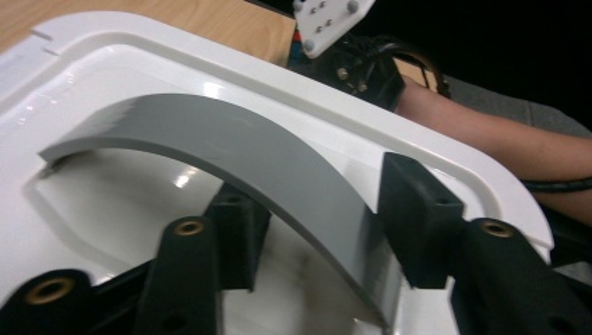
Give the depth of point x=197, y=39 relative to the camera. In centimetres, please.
15.8 centimetres
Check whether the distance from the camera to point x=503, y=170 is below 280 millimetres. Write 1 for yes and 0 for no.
1
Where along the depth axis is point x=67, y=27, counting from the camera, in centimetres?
14.6 centimetres
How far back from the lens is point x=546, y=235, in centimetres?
12.8 centimetres
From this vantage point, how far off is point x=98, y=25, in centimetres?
15.0 centimetres
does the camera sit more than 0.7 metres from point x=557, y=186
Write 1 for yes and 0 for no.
0
